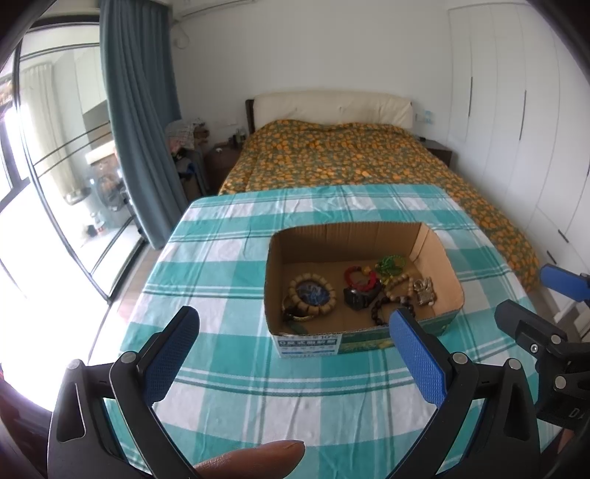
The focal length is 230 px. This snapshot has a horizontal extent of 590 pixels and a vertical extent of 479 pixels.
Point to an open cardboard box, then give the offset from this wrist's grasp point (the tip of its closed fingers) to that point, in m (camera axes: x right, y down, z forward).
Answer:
(439, 254), offset (0.257, -0.016, 0.209)

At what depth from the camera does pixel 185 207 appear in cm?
187.1

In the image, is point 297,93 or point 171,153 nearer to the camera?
point 171,153

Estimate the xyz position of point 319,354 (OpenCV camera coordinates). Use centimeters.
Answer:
(3.9, 16.0, 30.3)

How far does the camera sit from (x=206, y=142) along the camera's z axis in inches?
85.53

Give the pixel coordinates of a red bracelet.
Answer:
(360, 278)

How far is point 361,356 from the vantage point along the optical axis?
0.302 m

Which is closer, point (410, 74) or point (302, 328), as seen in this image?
point (302, 328)

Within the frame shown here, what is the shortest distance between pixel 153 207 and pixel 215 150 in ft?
3.290

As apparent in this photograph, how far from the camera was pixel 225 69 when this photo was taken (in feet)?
5.766

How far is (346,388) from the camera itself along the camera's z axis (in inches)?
10.53

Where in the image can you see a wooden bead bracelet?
[312, 297]

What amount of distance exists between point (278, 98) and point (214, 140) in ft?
2.838

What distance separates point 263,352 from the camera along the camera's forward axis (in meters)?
0.321

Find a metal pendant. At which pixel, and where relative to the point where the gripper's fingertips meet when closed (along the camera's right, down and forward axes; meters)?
[424, 291], offset (0.236, 0.051, 0.223)

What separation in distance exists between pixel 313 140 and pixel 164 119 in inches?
61.37

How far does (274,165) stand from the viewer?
1639mm

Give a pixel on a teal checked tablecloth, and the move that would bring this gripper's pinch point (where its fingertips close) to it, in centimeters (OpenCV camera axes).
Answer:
(221, 273), offset (-14.7, 2.6, 32.5)

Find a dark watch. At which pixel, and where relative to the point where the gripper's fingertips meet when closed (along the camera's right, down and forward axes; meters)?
(360, 297), offset (0.107, 0.050, 0.214)

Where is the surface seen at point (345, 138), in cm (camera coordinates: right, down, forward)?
(47.6, -94.6, 185.8)

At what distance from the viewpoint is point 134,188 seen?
137.4 cm

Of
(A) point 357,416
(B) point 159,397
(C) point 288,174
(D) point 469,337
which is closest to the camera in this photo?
(B) point 159,397

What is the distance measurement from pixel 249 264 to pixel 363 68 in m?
2.394
